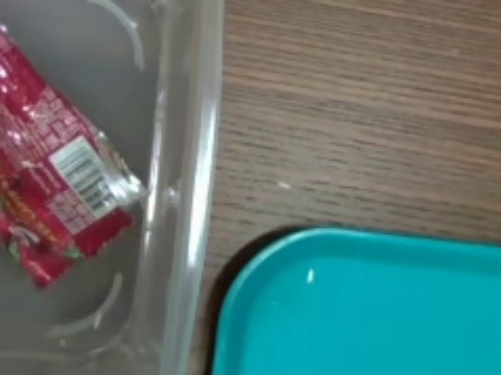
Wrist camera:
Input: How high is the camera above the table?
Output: 30.5 cm
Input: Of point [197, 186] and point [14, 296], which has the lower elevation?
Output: point [14, 296]
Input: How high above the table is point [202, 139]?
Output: 10.6 cm
